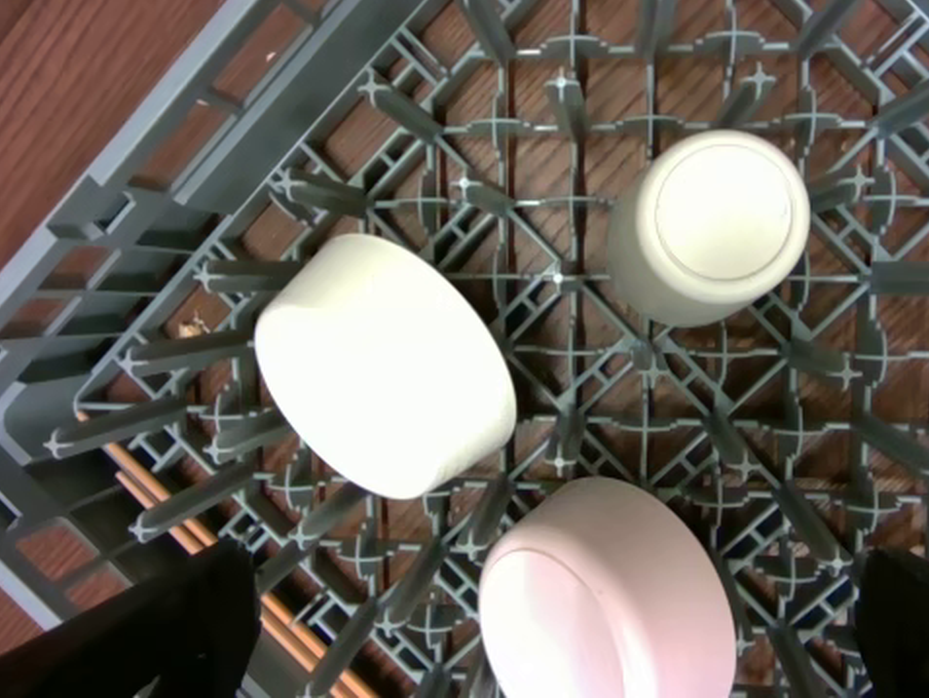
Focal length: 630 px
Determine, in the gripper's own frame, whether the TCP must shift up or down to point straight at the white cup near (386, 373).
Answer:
down
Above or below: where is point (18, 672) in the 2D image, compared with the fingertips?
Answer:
below
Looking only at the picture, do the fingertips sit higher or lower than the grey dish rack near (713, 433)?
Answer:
lower
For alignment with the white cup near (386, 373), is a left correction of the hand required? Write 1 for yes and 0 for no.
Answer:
1
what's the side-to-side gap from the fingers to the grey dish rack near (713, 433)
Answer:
0.078 metres right
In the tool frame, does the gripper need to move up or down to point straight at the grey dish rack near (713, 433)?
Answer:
down
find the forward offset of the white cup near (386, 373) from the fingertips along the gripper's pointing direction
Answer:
0.136 metres
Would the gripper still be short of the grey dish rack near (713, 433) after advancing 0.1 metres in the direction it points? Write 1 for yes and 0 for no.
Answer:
1
